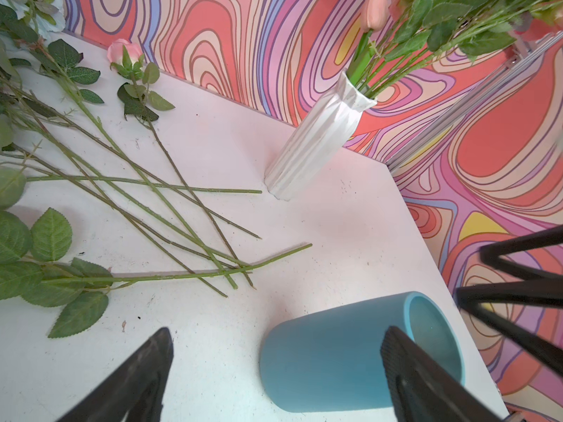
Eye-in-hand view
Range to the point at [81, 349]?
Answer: Its depth is about 0.23 m.
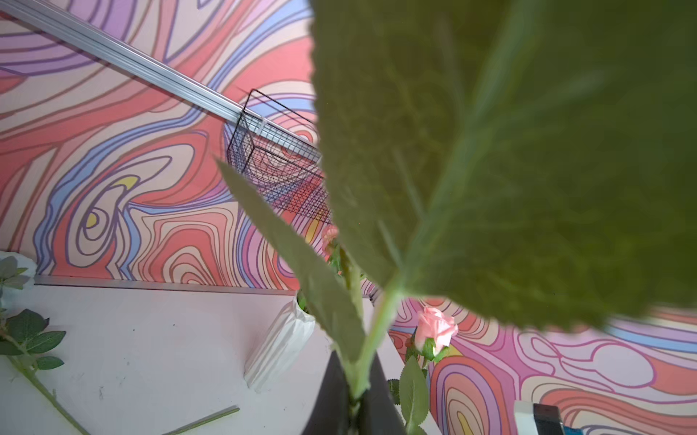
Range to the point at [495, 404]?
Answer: Its depth is about 0.70 m.
